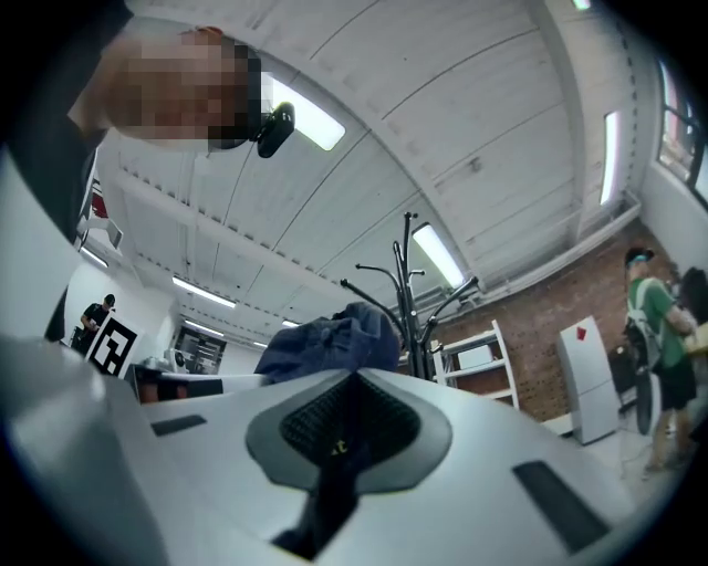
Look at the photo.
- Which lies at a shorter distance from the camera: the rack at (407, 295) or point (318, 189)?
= rack at (407, 295)
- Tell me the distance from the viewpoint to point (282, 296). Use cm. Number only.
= 313
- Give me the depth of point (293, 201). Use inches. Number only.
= 62
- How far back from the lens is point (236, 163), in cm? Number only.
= 117
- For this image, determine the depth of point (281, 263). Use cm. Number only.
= 219
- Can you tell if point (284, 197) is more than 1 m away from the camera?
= yes
